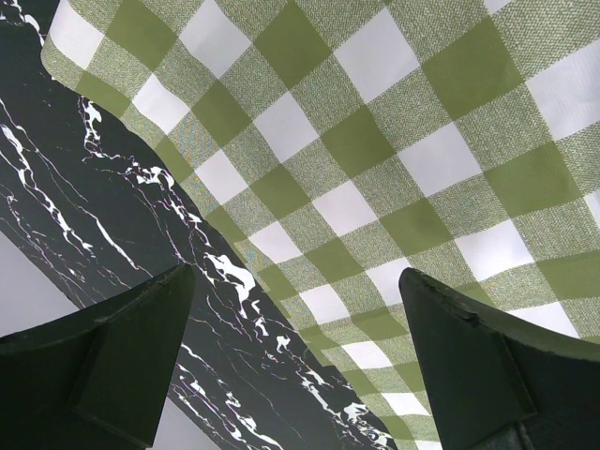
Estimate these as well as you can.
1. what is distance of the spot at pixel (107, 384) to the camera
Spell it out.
Eighty-three millimetres.
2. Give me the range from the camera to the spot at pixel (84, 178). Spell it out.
Two hundred fifty-five millimetres.
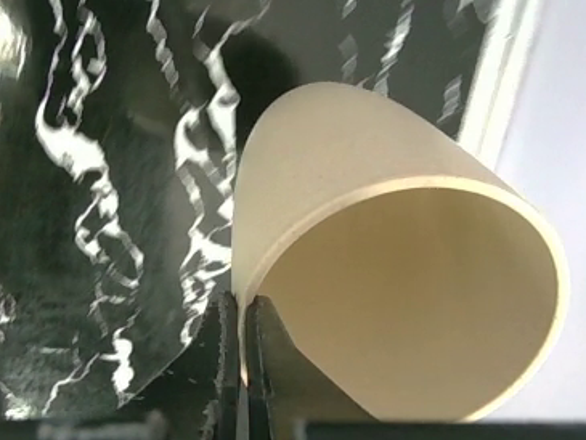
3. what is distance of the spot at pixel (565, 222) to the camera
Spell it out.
Three hundred six millimetres.
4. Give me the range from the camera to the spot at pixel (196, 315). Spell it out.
Two hundred ninety-six millimetres.
